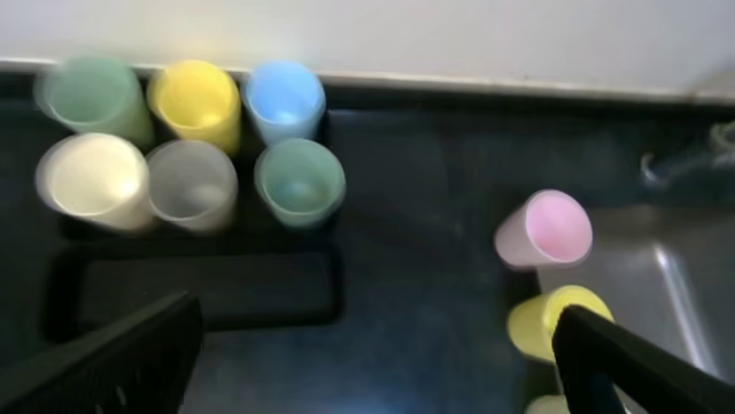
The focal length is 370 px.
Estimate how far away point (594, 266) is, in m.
0.480
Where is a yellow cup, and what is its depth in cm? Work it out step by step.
Position in the image: (192, 90)
Edge pixels: (150, 85), (239, 115)
Size in the image = sqrt((239 - 150)**2 + (115 - 85)**2) = 94 px
Actual size ~ 8.2 cm
Depth = focal length * actual size / size in the image = 370 * 8.2 / 94 = 32.3 cm
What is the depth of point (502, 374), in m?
0.405
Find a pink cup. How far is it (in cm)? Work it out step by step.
Position in the image: (544, 234)
Edge pixels: (539, 191), (546, 265)
Size in the image = sqrt((546 - 539)**2 + (265 - 191)**2) = 74 px
Actual size ~ 7.6 cm
Depth = focal length * actual size / size in the image = 370 * 7.6 / 74 = 38.0 cm
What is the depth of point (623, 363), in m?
0.067
